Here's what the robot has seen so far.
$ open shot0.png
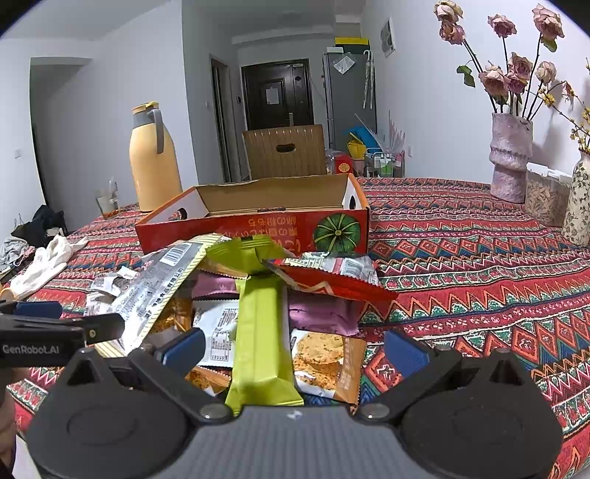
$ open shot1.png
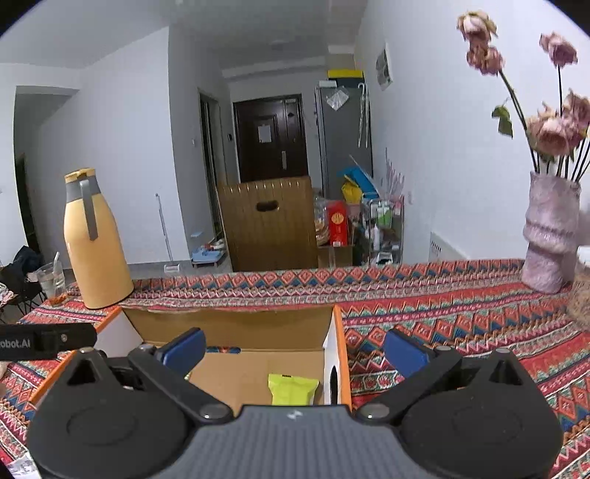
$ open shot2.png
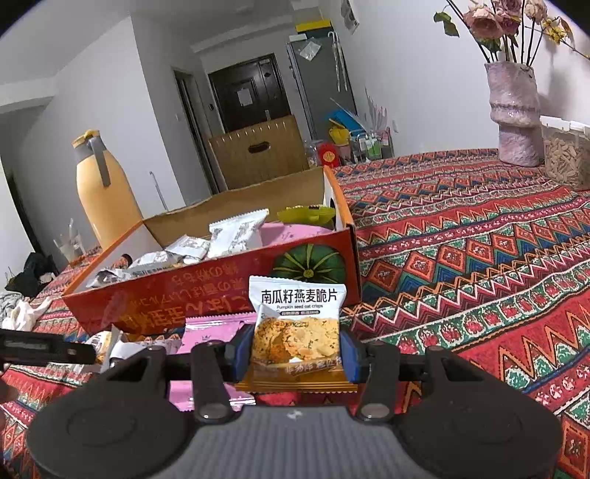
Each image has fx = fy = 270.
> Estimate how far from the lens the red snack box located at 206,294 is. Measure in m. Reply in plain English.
That's 0.215 metres.
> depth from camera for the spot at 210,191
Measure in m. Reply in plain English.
3.443 metres or so.
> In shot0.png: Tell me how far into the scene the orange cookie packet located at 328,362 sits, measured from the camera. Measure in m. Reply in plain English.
The depth is 0.190 metres.
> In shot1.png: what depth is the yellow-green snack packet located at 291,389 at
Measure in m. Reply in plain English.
I'd say 0.276 metres.
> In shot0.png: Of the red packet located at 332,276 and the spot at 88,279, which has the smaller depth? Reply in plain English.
The red packet located at 332,276, I think.
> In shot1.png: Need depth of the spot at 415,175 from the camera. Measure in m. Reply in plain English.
Estimated at 1.529 metres.
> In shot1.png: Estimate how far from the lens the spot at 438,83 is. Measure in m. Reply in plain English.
Roughly 0.968 metres.
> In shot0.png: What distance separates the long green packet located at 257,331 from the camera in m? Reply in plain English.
About 0.200 metres from the camera.
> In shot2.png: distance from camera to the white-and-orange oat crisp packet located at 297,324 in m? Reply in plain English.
Somewhere near 0.140 metres.
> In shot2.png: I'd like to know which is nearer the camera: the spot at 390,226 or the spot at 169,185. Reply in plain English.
It's the spot at 390,226.
